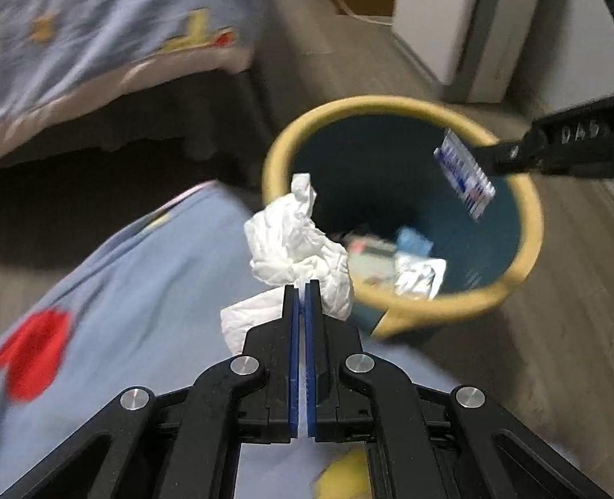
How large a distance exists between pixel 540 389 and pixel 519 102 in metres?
0.81

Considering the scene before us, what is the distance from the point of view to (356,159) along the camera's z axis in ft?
1.34

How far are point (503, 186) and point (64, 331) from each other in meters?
0.43

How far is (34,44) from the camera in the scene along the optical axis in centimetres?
28.9

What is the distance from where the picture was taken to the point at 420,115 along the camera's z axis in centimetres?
37.0

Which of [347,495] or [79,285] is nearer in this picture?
[347,495]

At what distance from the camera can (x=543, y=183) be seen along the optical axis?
2.269 feet

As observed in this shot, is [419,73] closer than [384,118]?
No

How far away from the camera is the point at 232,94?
44.8 centimetres

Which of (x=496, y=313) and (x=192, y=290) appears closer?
(x=192, y=290)

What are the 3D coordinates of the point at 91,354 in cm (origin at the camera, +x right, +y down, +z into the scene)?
(-16.3, 8.6, 22.8)

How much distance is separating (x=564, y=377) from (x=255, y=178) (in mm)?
639

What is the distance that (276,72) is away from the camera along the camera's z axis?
884 mm

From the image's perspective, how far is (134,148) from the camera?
2.236 ft

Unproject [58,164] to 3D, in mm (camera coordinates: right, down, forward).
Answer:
(-566, -175, 643)

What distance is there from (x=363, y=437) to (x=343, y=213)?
408mm

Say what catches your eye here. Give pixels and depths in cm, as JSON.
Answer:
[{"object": "crumpled white tissue", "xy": [298, 241], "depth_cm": 15.2}]

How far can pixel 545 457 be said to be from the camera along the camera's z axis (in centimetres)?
4.8
